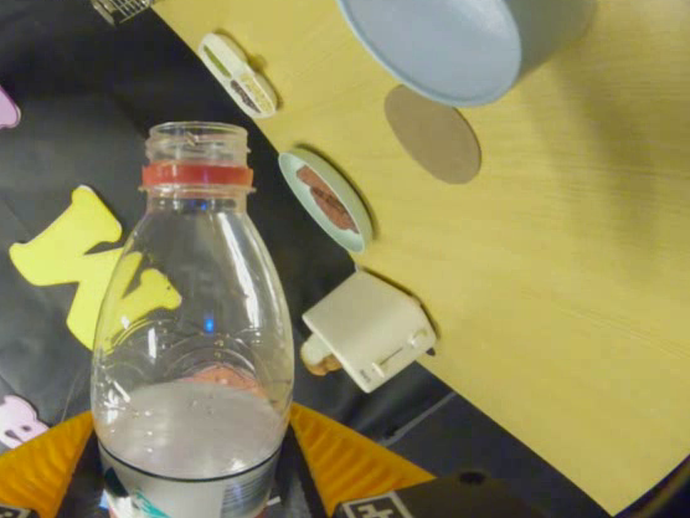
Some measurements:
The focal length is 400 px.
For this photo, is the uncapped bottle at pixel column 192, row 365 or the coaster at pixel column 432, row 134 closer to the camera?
The uncapped bottle is the nearer one.

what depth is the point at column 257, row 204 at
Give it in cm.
Approximately 79.5 centimeters.

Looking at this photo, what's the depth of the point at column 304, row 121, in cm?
Its depth is about 49.0 centimeters.

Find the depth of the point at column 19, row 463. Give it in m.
It's roughly 0.069 meters from the lens.

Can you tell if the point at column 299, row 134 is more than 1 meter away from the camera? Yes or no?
No.

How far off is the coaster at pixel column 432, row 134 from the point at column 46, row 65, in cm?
About 76.4 centimeters, straight-line.

